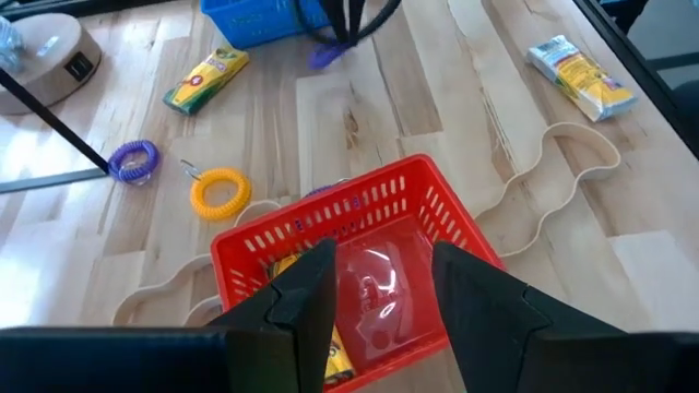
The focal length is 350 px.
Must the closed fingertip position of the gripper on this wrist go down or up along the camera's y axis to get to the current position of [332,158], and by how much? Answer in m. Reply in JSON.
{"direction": "up", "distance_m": 0.055}

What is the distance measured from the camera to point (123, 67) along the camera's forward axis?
42.2 centimetres

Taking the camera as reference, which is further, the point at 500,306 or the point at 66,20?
the point at 66,20

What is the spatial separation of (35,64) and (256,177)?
300mm

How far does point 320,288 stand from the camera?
7.9 centimetres

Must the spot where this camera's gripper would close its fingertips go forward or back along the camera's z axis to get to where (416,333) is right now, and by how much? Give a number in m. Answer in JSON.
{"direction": "forward", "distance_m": 0.122}

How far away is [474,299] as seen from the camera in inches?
3.07

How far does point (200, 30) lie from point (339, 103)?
23.4cm

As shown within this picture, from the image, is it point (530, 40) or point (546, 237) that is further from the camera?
point (530, 40)

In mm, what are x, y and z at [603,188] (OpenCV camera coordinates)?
(194, -8, 270)

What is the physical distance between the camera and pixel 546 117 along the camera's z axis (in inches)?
12.27

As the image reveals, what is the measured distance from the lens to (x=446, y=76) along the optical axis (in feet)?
1.15

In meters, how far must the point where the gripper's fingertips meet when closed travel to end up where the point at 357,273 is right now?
0.15

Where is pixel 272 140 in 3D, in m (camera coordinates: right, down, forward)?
(-0.075, -0.056, 0.336)

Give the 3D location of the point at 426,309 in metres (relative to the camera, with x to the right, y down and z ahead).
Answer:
(0.050, 0.075, 0.238)

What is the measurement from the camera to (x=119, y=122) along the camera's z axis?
37.2 centimetres

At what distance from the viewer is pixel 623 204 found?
0.26 m

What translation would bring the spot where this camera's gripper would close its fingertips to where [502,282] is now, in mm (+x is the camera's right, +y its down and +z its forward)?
(23, -1, -33)

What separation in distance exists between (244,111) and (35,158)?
0.724ft

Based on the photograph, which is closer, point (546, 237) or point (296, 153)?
point (546, 237)

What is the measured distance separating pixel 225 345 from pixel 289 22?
422 millimetres

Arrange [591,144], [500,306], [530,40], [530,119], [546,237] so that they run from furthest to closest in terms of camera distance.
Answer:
[530,40], [530,119], [591,144], [546,237], [500,306]

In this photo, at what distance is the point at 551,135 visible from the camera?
0.976 feet

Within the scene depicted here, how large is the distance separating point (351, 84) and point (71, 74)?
12.57 inches

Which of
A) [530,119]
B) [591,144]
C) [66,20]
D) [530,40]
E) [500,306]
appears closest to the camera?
[500,306]

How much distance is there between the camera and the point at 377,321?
0.782 ft

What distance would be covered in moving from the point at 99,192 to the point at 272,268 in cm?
20.2
